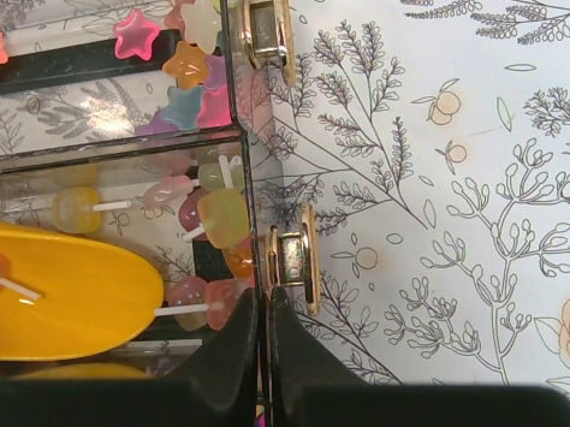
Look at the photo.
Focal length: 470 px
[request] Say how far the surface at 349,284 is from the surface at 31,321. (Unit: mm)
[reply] approx. 131 millimeters
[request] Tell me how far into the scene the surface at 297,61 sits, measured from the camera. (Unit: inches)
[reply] approx. 7.9 inches
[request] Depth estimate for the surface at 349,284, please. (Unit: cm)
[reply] approx. 19.6 centimeters
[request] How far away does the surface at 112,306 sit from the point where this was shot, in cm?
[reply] approx. 18.8 centimeters
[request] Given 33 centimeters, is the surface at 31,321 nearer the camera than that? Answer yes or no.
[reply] yes
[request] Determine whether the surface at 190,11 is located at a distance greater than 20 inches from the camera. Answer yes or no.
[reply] no
